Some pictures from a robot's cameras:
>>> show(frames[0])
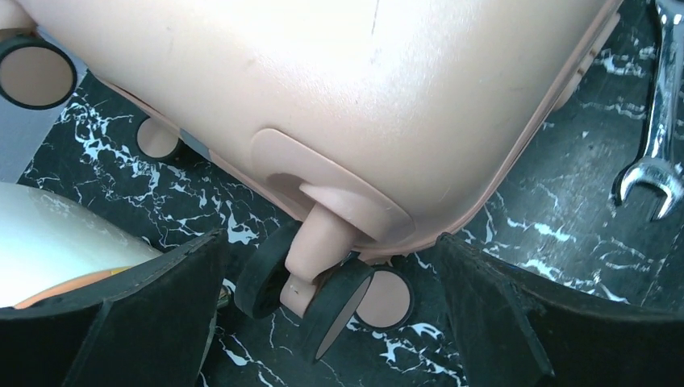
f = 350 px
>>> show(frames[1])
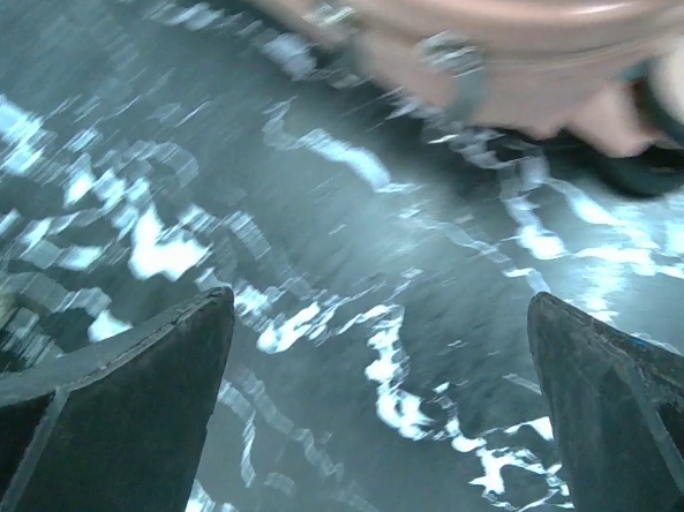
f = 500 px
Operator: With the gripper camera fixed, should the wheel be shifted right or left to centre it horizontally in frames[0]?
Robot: right
